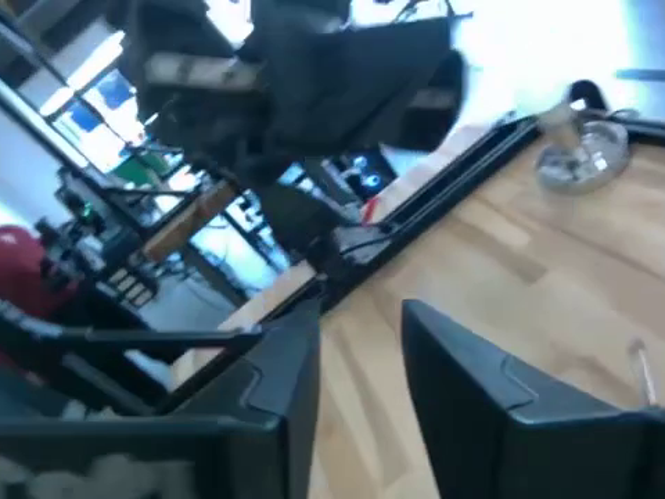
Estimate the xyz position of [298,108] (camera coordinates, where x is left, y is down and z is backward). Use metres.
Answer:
(0.015, -0.064, -0.204)

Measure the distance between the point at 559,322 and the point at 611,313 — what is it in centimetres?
4.3

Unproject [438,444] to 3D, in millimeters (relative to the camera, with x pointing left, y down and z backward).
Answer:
(-20, 36, -84)

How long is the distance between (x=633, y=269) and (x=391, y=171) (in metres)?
1.85

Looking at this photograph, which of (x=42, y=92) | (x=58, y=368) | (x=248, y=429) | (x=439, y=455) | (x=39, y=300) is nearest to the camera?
(x=248, y=429)

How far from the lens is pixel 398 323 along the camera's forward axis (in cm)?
54.5

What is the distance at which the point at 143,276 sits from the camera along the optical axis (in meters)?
1.72

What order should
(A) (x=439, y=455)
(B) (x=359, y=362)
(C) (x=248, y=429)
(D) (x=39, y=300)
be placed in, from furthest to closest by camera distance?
(D) (x=39, y=300)
(B) (x=359, y=362)
(A) (x=439, y=455)
(C) (x=248, y=429)

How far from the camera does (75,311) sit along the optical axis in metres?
1.62

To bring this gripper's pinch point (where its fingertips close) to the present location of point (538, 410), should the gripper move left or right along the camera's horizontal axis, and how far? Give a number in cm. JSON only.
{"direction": "right", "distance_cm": 1.8}

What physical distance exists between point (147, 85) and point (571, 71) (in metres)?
2.76

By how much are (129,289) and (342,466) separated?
1489 millimetres

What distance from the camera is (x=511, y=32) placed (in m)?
3.26

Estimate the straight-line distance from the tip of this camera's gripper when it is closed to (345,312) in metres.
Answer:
0.52

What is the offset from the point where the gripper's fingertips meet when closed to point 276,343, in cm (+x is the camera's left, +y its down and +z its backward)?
(1.9, -0.1, 3.0)

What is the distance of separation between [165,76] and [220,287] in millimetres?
1623

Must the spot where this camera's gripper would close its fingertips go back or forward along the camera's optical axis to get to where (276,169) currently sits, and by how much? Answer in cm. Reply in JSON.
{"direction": "forward", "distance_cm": 21.1}

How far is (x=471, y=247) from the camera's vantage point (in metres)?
0.56

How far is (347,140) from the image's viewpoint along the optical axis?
211 mm

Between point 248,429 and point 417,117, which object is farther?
point 417,117

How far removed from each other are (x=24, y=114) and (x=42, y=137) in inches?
3.45

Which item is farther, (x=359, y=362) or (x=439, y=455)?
(x=359, y=362)

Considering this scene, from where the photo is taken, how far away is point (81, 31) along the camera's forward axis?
13.378 feet

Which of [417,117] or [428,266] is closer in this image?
[417,117]

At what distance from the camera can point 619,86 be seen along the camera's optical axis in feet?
6.78

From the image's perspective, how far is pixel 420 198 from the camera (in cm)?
68.2

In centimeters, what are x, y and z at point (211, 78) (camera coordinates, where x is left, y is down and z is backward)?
(5.5, -7.7, -20.1)
